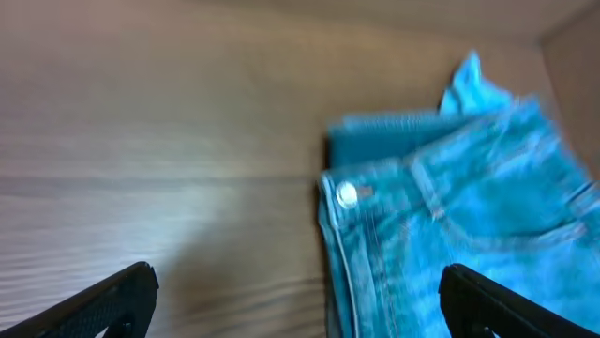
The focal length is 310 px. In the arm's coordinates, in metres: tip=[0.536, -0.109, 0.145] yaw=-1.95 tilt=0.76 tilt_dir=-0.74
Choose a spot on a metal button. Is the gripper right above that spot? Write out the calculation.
Metal button: at (347, 195)
Spot straight below the gripper: (235, 263)
Gap right in the picture ≈ 0.073 m
Gap up in the picture ≈ 0.049 m
Picture right, in the arm's axes = (cos(yaw), sin(yaw)) = (cos(-1.95), sin(-1.95)) = (-0.370, -0.929)
Picture up, in the arm's axes = (-sin(yaw), cos(yaw)) = (0.929, -0.370)
Move = gap right · picture right + gap up · picture up = 0.073 · (-0.370, -0.929) + 0.049 · (0.929, -0.370) = (0.019, -0.086) m
Goal = tip + move = (0.536, -0.109) + (0.019, -0.086) = (0.555, -0.195) m
Length of the move = √(0.019² + (-0.086)²) = 0.088 m
Lined up (within 0.02 m)? 0.088 ≥ 0.02, so no
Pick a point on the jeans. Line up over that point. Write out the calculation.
Jeans: at (469, 216)
Spot straight below the gripper: (235, 263)
Gap right in the picture ≈ 0.172 m
Gap up in the picture ≈ 0.036 m
Picture right, in the arm's axes = (cos(yaw), sin(yaw)) = (cos(-1.95), sin(-1.95)) = (-0.370, -0.929)
Picture up, in the arm's axes = (-sin(yaw), cos(yaw)) = (0.929, -0.370)
Move = gap right · picture right + gap up · picture up = 0.172 · (-0.370, -0.929) + 0.036 · (0.929, -0.370) = (-0.030, -0.173) m
Goal = tip + move = (0.536, -0.109) + (-0.030, -0.173) = (0.506, -0.282) m
Length of the move = √((-0.030)² + (-0.173)²) = 0.176 m
Lined up before moving (within 0.02 m)? 0.176 ≥ 0.02, so no
